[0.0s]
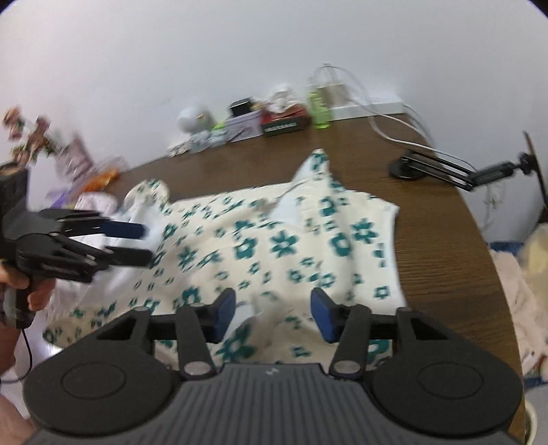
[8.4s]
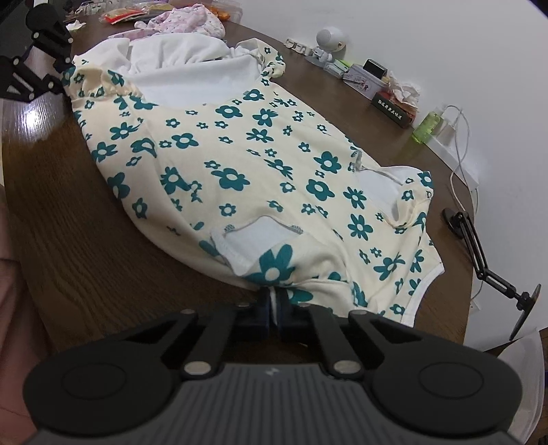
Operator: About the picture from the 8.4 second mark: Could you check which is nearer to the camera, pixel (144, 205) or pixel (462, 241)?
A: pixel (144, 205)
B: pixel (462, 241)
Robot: A
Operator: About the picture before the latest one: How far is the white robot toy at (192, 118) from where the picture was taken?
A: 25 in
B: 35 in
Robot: A
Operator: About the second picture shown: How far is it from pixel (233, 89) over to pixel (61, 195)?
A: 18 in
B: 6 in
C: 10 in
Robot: C
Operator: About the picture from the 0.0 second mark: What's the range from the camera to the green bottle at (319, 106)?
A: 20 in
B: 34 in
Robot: A
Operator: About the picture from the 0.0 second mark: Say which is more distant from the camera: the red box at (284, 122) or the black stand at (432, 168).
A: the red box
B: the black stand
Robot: A
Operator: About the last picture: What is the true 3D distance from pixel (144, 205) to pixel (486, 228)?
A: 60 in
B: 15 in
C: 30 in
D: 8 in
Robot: C
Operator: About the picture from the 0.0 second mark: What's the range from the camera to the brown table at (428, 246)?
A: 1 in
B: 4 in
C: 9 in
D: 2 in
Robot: C
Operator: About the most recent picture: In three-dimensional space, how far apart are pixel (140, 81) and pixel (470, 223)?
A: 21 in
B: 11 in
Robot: A
